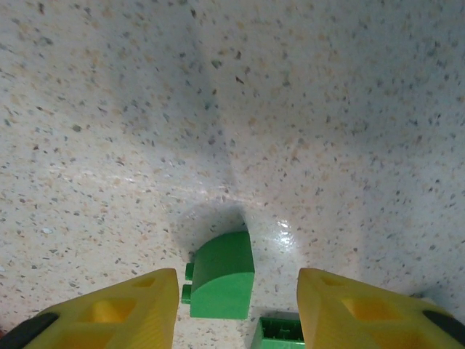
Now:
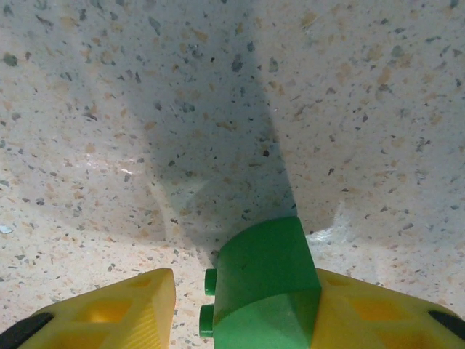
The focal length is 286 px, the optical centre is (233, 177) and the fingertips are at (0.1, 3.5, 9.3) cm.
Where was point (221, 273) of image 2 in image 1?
[197, 266]
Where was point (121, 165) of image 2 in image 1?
[135, 193]
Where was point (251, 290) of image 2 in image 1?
[215, 275]
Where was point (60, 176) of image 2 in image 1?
[94, 197]
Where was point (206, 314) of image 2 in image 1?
[186, 290]
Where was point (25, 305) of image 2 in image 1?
[48, 287]
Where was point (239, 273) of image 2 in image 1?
[208, 266]
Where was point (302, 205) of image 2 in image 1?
[249, 223]
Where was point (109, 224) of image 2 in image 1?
[121, 230]
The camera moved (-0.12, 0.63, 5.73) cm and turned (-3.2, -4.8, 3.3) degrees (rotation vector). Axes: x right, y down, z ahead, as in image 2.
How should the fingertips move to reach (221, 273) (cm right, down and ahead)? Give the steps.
Same point in image 1: (197, 266)
Lens distortion: small
Without the rotation = (197, 266) rotated by (3.2, 4.8, -3.3) degrees = (226, 249)
Shift in y = 249 - 273 = -24 px
Pixels from centre = 249 - 177 = 72 px
Depth = (focal length * move down - pixels from centre * move ahead) / shift = (286 * 0.63 - 72 * 5.73) / (-24) = (180.18 - 412.56) / (-24) = -232.38 / (-24) = 9.7 cm
Right of the camera = (x - centre x) * depth / focal length = (221 - 233) * 9.7 / 286 = -0.4 cm
Down from the camera = (y - centre y) * depth / focal length = (273 - 177) * 9.7 / 286 = 3.3 cm
Offset = (right, down, depth) - fingertips = (-0.4, 3.3, 9.7) - (0.1, 3.5, 9.3) = (-0.5, -0.2, 0.4) cm
Between the fingers? yes
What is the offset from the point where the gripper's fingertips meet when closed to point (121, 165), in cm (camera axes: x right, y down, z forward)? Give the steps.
Same point in image 1: (135, 193)
Lens distortion: small
Without the rotation = (135, 193) rotated by (3.2, 4.8, -3.3) degrees = (162, 182)
Shift in x = 162 - 121 = 41 px
Pixels from centre = 162 - 233 = -71 px
Depth = (focal length * move right - pixels from centre * move ahead) / shift = (286 * (-0.12) - (-71) * 5.73) / 41 = (-34.32 - (-406.83)) / 41 = 372.51 / 41 = 9.1 cm
Right of the camera = (x - centre x) * depth / focal length = (121 - 233) * 9.1 / 286 = -3.6 cm
Down from the camera = (y - centre y) * depth / focal length = (165 - 177) * 9.1 / 286 = -0.4 cm
Offset = (right, down, depth) - fingertips = (-3.6, -0.4, 9.1) - (0.1, 3.5, 9.3) = (-3.7, -3.9, -0.2) cm
Between the fingers? no
